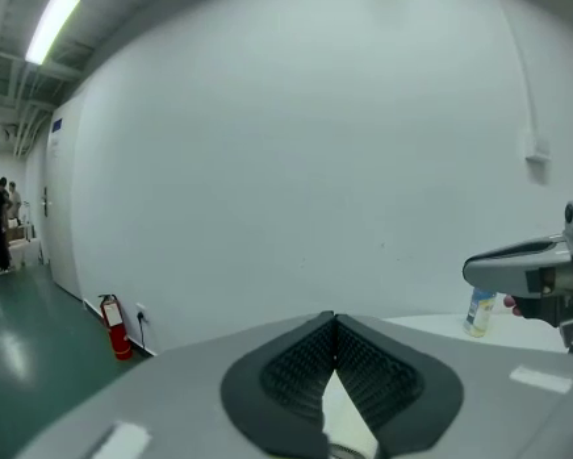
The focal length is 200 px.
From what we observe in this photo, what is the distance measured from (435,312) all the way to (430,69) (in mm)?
846

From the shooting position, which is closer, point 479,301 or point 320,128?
point 479,301

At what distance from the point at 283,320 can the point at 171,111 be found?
1.069 m

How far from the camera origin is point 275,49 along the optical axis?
0.621 metres

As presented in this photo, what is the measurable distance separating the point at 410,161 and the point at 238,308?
2.775 ft

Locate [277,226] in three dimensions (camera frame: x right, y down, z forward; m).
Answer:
(-0.030, -0.009, 0.695)

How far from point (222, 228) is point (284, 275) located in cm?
30.3

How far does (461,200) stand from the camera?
456 millimetres

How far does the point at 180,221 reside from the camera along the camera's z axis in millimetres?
876

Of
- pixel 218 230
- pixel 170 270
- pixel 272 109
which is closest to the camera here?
pixel 272 109

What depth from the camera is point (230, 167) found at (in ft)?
2.436

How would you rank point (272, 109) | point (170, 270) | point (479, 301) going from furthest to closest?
point (170, 270), point (272, 109), point (479, 301)

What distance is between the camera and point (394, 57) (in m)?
0.465

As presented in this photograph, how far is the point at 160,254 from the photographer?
3.164ft

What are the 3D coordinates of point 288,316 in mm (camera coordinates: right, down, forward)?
(-1, 327, 729)

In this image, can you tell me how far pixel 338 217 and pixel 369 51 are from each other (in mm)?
601

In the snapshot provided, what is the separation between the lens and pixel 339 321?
0.101 meters

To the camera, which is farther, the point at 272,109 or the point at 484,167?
the point at 272,109

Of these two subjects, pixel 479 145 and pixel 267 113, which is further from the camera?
pixel 267 113

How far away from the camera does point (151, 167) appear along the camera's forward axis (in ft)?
3.046

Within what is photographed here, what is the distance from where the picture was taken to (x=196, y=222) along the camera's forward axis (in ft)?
2.751

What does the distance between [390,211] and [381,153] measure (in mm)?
185

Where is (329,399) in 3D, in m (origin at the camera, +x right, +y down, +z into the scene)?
(0.063, 0.322, 0.308)
